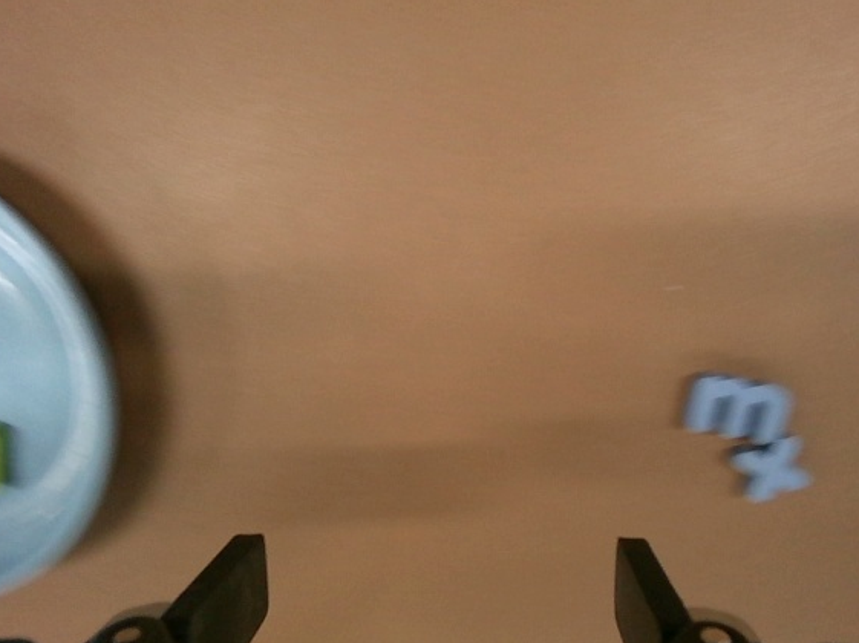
What's the spacing between the jaw tips and the blue plate at x=46, y=359? I need it in cm. Answer: 20.2 cm
